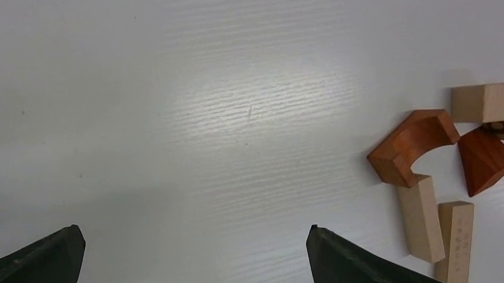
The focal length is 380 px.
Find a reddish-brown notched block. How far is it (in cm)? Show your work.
Pixel: (426, 130)
Endpoints: (382, 179), (448, 114)
Size in the image = √((448 − 382)² + (179 − 114)²) = 93 px
Physical size ≈ 6.7 cm
Depth = focal length × physical size ÷ size in the image = 380 × 6.7 ÷ 93 = 27.4 cm
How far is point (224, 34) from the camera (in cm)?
25.9
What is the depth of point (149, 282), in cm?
27.5
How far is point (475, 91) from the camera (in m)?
0.298
